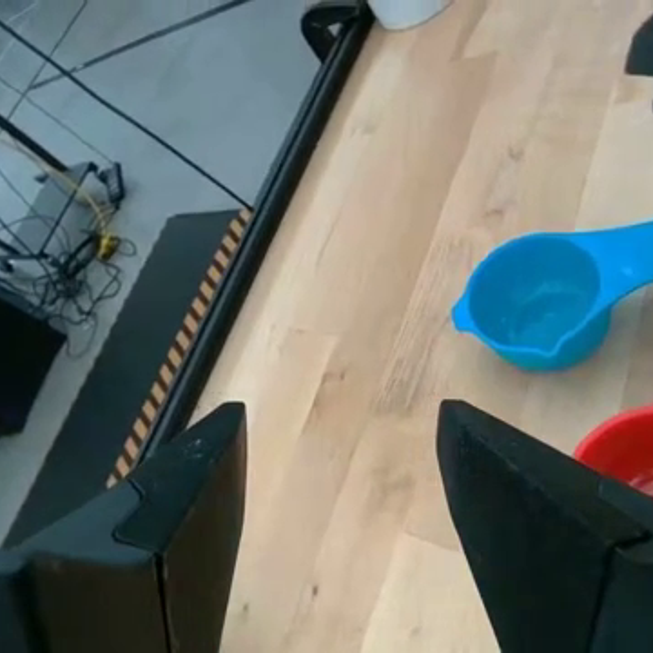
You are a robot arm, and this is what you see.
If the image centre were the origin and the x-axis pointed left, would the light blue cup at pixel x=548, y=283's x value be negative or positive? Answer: negative
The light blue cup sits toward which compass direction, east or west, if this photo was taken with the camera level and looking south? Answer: west
